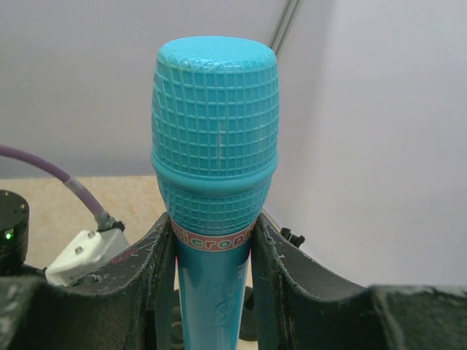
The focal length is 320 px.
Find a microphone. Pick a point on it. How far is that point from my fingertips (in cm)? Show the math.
Where the fingertips would meet: pixel (217, 220), depth ≈ 14.9 cm
Microphone: pixel (215, 87), depth ≈ 8.4 cm
Ahead = object depth − fingertip depth = 8.4 − 14.9 = -6.5 cm
Right of the fingertips ≈ 0.1 cm
Down from the fingertips ≈ -4.4 cm
Total distance = √(ahead² + right² + down²) = √((-6.5)² + 0.1² + (-4.4)²) = 7.8 cm
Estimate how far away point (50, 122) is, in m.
0.714
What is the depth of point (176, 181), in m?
0.099
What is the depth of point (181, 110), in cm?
8.7
